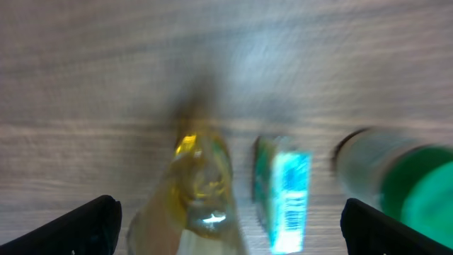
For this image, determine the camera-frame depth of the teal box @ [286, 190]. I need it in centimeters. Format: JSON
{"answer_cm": 15.4}
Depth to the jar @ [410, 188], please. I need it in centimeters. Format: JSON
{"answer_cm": 12.8}
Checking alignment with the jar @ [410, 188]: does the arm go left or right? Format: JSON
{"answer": "right"}
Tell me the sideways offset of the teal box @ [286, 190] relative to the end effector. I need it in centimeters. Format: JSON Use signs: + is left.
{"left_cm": -4.0}
